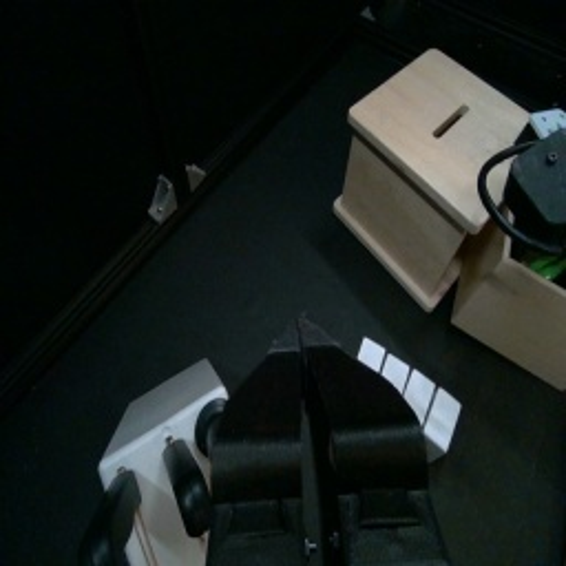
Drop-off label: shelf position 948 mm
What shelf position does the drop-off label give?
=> 948 mm
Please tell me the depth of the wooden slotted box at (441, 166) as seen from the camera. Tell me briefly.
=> 303 millimetres or so.
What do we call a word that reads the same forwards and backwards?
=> It is called a palindrome.
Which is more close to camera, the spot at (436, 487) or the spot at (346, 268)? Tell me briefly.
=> The spot at (436, 487) is in front.
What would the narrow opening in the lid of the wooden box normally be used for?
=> Dropping in coins or slips of paper
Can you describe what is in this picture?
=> A black gripper is seen from above over a dark surface, with pale wooden boxes, a white box with black handles and a white segmented object around it.
